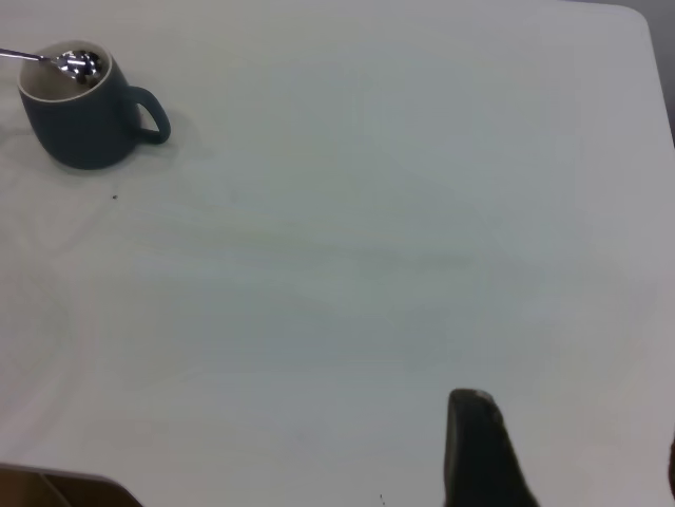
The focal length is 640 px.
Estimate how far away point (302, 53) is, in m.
0.692
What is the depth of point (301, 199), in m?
0.586
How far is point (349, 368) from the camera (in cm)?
49.6
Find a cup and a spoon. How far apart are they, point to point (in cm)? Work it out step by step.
Cup: pixel (88, 127), depth ~ 56.0 cm
Spoon: pixel (82, 66), depth ~ 57.4 cm
Gap in the image plane ~ 5.8 cm
Depth gap = 57.4 - 56.0 = 1.4 cm
Total distance = sqrt(gap in the image plane**2 + depth gap**2) = sqrt(5.8**2 + 1.4**2) = 6.0 cm
